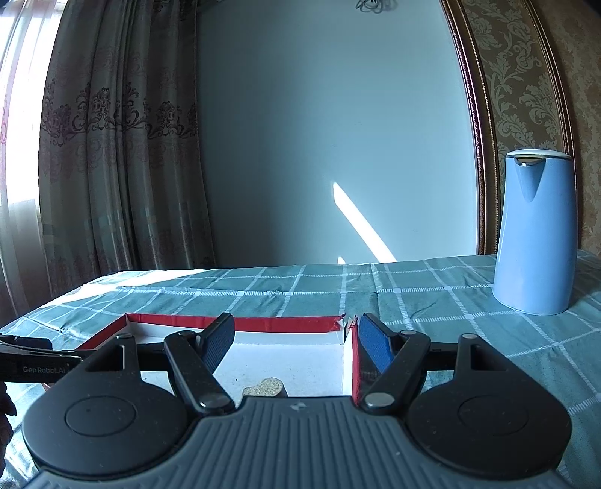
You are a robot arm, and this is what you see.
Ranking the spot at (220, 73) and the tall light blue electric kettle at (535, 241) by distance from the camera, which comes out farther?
the spot at (220, 73)
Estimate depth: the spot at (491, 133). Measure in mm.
689 millimeters
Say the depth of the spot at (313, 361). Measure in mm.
281 millimeters
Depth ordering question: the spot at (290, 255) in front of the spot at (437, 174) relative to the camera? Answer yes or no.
no
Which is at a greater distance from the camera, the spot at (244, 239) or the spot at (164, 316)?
the spot at (244, 239)
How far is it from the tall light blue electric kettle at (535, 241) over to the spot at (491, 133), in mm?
627 millimeters
